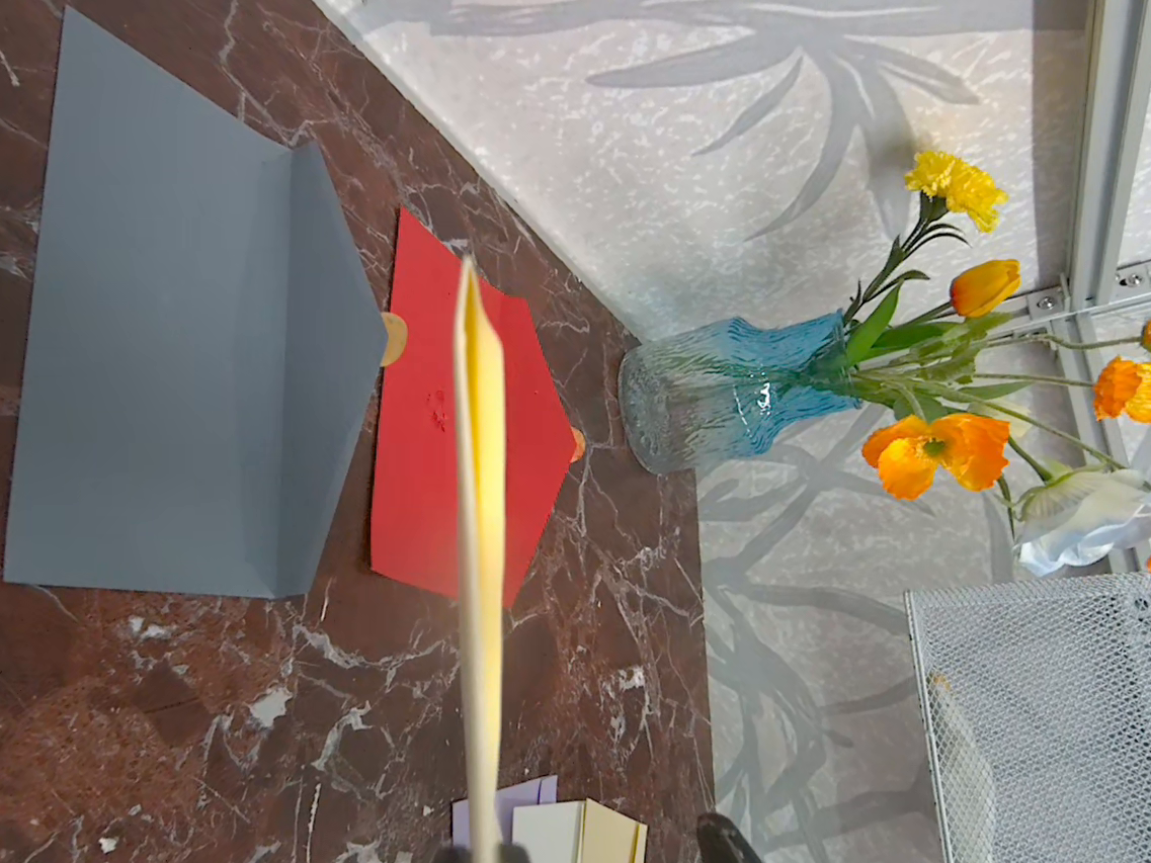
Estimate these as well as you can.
how long is the thing, the paper at (206, 329)
219 millimetres
How far is the envelope at (583, 843) from where the picture was taken?
492 millimetres
How far is the paper at (206, 329) from me, looking through this camera?
309 millimetres
The paper at (206, 329) to the envelope at (583, 843), how far?
408 millimetres
